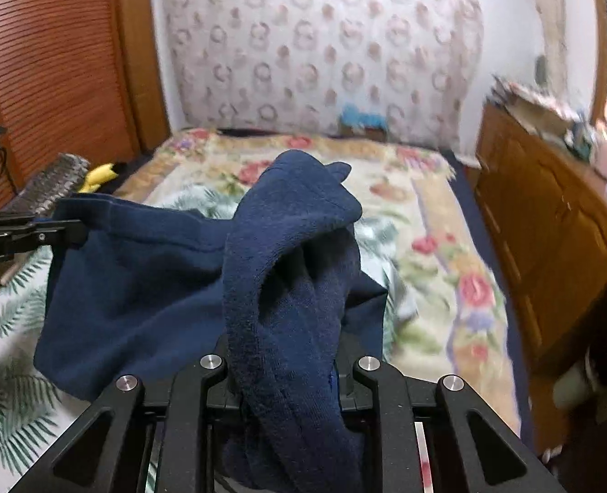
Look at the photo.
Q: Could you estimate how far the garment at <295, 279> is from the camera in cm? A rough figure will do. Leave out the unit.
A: 9
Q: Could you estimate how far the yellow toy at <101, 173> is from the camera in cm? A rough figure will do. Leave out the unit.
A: 74
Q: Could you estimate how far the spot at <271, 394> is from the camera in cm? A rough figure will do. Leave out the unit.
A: 6
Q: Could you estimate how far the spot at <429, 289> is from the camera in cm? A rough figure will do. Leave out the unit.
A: 60
